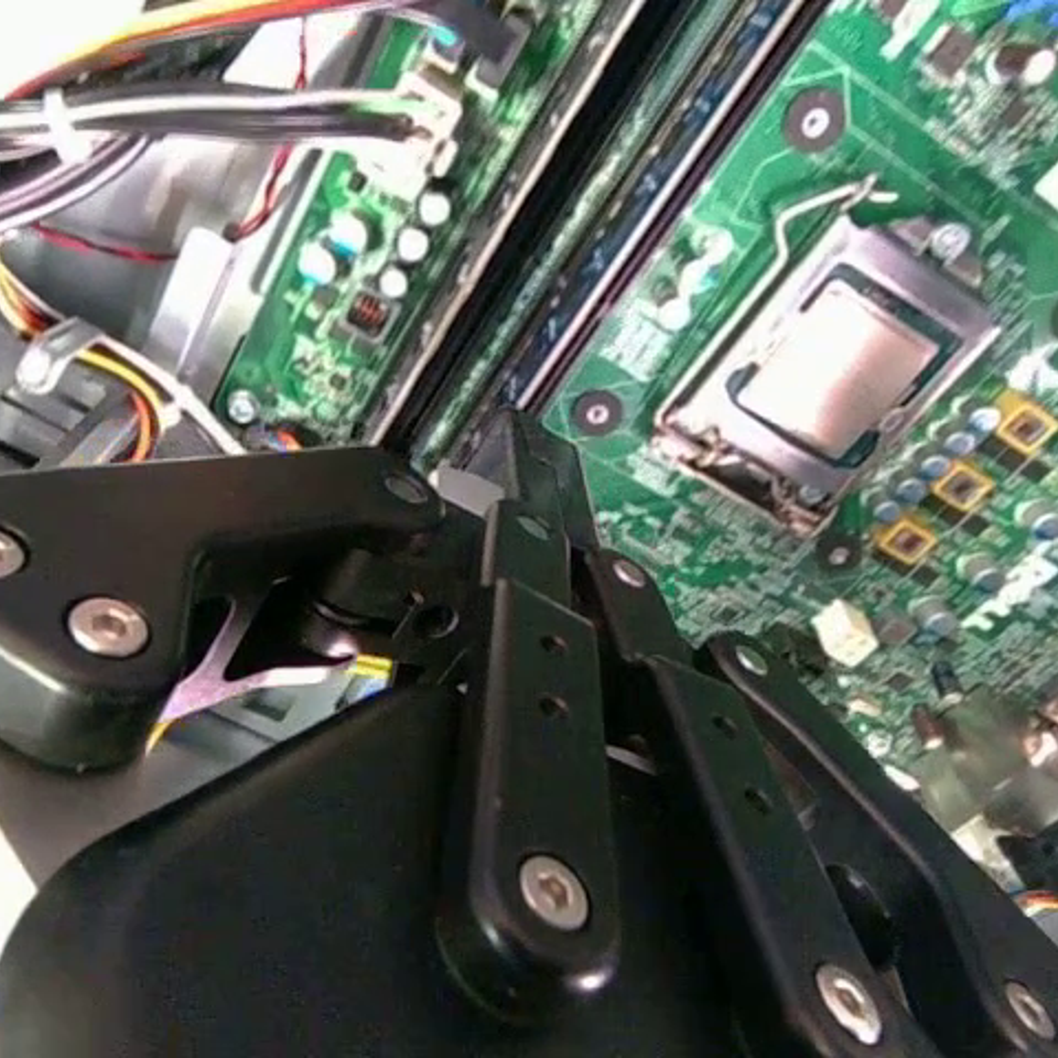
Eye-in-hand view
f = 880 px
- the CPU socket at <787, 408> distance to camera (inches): 7.8
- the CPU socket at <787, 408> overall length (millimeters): 67
